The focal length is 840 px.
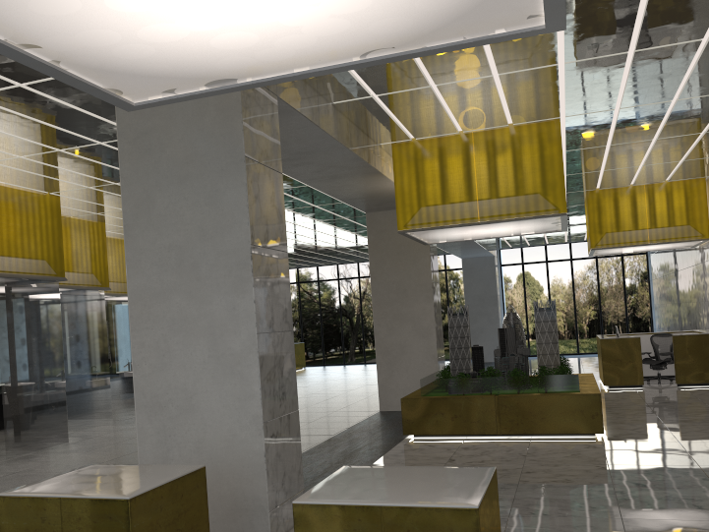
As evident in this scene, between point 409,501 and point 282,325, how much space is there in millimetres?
4624

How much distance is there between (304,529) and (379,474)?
1.17m

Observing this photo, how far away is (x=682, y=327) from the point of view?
3430cm

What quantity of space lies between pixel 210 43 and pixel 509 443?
12.7 meters

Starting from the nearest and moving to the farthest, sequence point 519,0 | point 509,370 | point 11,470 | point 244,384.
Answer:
point 519,0, point 244,384, point 11,470, point 509,370

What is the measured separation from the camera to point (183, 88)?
594 centimetres

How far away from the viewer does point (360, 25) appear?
510cm

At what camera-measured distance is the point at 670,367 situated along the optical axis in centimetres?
2922

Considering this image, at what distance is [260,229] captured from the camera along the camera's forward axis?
977cm

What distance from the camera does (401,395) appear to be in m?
22.8

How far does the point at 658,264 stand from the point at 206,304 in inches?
1394

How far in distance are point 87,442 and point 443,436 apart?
8.12 m

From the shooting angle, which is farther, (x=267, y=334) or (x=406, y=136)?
(x=406, y=136)

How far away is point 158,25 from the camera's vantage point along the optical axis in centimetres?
468

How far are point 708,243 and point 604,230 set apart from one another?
9.73 ft

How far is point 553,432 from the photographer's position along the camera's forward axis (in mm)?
16583

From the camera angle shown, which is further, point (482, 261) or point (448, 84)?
point (482, 261)

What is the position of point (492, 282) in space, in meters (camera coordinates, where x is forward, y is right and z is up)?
(44.73, 6.79, -0.90)

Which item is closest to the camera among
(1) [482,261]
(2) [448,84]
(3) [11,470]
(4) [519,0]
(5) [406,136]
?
(4) [519,0]

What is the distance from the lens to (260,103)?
1018cm

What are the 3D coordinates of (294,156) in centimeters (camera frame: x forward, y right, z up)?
(1480, -105, 190)

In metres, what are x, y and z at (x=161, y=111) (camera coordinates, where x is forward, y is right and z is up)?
(9.75, -2.25, 1.82)

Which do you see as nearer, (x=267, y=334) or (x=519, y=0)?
(x=519, y=0)
